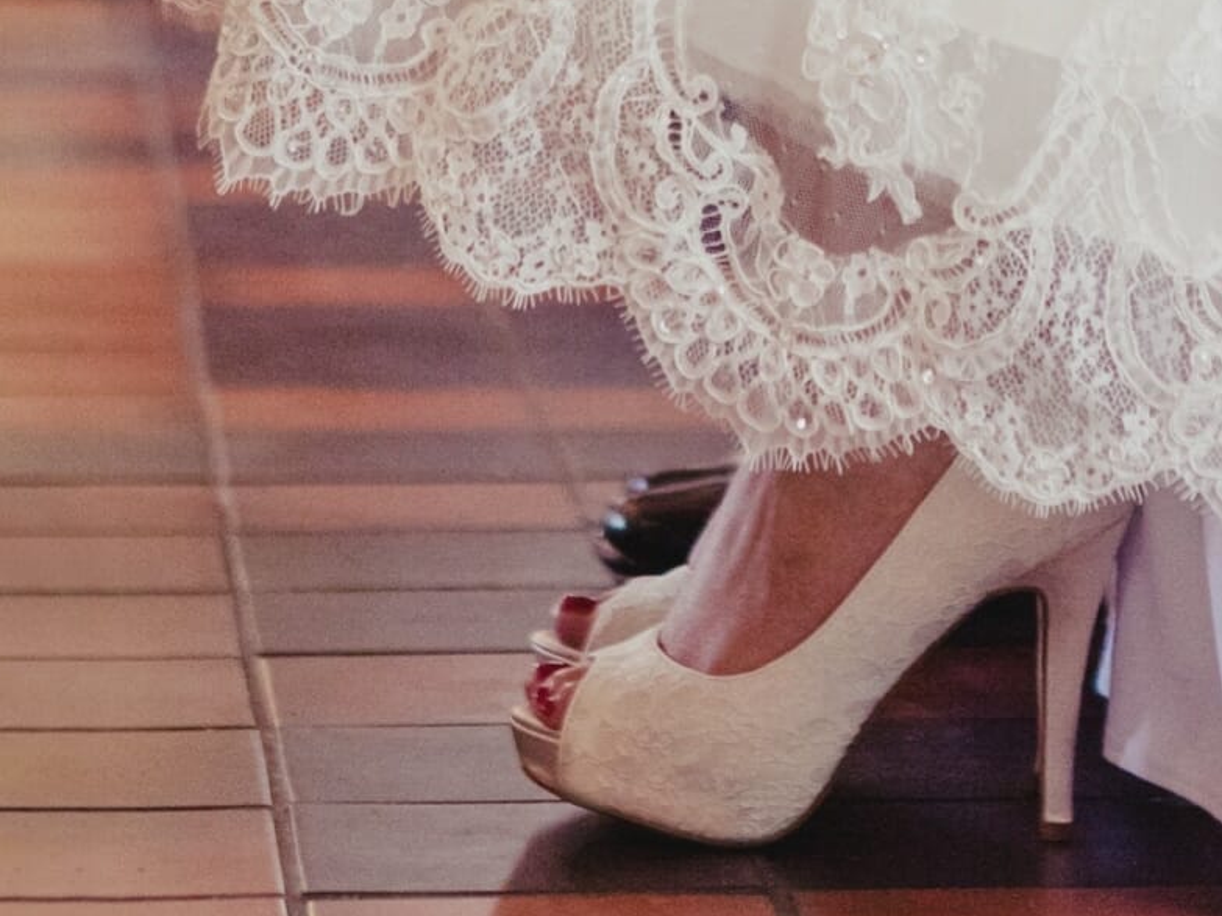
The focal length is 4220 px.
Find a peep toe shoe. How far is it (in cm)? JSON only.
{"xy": [827, 678], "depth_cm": 143.0}
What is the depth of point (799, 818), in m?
1.46
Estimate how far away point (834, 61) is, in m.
1.26
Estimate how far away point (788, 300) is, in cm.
127.1
